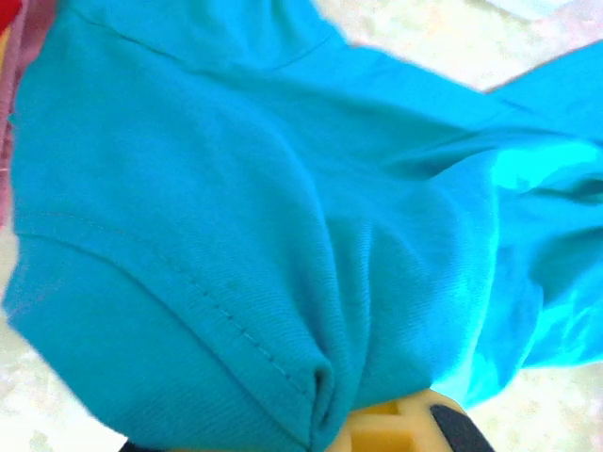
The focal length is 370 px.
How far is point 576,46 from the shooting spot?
0.350 m

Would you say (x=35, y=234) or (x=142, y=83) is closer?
(x=35, y=234)

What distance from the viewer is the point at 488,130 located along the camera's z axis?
27.5cm

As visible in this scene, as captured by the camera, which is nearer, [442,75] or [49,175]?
[49,175]

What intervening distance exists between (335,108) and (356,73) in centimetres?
3.2

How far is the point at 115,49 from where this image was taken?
0.192 m

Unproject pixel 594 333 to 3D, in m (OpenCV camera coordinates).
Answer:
(0.225, 0.083, 0.282)

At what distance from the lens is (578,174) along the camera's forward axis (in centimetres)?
29.4

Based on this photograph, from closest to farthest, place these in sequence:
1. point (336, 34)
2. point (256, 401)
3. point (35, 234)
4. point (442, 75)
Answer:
1. point (256, 401)
2. point (35, 234)
3. point (336, 34)
4. point (442, 75)

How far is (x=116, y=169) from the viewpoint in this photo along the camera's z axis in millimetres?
167

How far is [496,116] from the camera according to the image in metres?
0.285

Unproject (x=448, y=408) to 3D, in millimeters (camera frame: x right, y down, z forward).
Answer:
(25, 31, 62)

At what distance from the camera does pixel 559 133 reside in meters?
0.307

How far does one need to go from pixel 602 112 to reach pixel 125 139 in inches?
16.11

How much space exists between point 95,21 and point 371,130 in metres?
0.167

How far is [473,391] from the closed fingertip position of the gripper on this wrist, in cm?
21.6

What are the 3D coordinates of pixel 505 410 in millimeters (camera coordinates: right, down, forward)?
(165, 149, 296)

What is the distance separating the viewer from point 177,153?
0.178 meters

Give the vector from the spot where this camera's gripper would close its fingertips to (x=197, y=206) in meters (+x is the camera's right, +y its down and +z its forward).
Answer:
(-0.045, -0.038, 0.061)

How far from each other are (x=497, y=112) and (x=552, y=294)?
144 mm

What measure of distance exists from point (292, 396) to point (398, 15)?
11.15 inches

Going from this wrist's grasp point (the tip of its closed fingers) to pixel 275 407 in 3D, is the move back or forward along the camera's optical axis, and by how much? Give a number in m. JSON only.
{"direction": "back", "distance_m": 0.031}

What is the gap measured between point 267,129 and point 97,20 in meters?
0.103

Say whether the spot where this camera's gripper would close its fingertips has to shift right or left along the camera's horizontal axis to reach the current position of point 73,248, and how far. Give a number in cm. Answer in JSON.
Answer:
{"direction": "left", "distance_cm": 9.1}

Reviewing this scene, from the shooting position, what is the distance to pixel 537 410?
0.311 meters

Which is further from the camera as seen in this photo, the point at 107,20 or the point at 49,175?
the point at 107,20

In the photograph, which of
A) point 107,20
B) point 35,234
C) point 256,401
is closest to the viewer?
point 256,401
